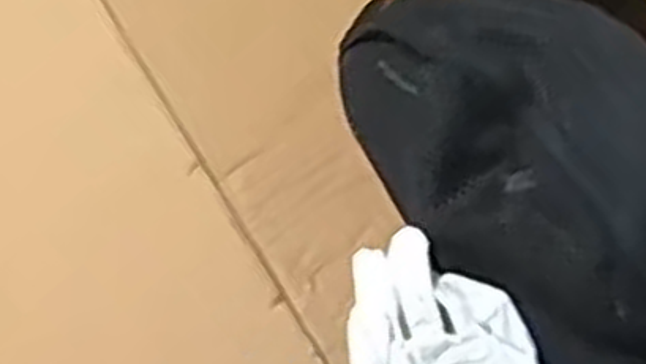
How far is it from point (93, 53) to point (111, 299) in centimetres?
15.3

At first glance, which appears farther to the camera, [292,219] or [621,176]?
[292,219]

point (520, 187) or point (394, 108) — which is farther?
point (394, 108)

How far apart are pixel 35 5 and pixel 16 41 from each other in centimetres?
2.6

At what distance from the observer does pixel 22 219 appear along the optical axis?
0.61m

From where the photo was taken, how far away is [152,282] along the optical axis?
1.872ft

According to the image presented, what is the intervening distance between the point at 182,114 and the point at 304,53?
0.292ft

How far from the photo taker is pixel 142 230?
1.923 ft

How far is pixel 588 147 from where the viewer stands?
52.3 centimetres

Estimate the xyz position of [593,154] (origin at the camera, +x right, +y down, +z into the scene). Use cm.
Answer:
(12.2, -1.2, 52.1)

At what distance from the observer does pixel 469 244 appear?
0.54 meters

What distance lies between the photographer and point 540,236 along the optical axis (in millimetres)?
517

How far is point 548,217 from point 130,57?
9.98 inches

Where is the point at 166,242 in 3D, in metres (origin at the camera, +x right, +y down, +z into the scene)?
(-0.079, 0.031, 0.579)

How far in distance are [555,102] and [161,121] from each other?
8.13 inches

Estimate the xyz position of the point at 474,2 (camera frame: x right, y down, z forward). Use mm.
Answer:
(80, -94, 604)

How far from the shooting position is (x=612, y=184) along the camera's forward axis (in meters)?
0.51

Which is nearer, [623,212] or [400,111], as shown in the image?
[623,212]

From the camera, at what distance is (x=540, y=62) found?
0.55 metres

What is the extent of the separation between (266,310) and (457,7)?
0.19 m

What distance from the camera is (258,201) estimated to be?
2.001ft
